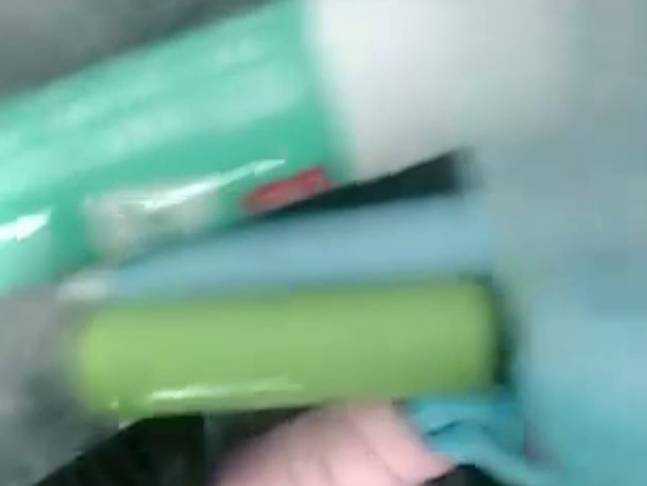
Question: For the log: distance between the green marker at column 287, row 342 and the pink rounded stick at column 319, row 476, in centimeters? Return JSON.
Answer: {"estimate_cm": 2.1}

Question: Please tell me the depth of the green-and-white glue stick at column 151, row 155 as seen from the camera. Use centimeters. Return JSON.
Answer: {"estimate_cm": 10.1}

Question: Give the depth of the blue pen at column 298, row 257 relative to the camera. Use centimeters. Return JSON.
Answer: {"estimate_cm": 11.2}

Question: Find the depth of the spot at pixel column 539, row 117. Use centimeters. Return JSON.
Answer: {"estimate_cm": 10.5}

Question: Depth of the green marker at column 287, row 342 from the viewer, in centimeters? Return JSON.
Answer: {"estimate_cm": 11.0}

Question: If you measured straight from the spot at pixel column 56, row 143 to the blue pen at column 298, row 257 with a ruler, what would you get, in centimeters? Return JSON.
Answer: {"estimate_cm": 3.0}

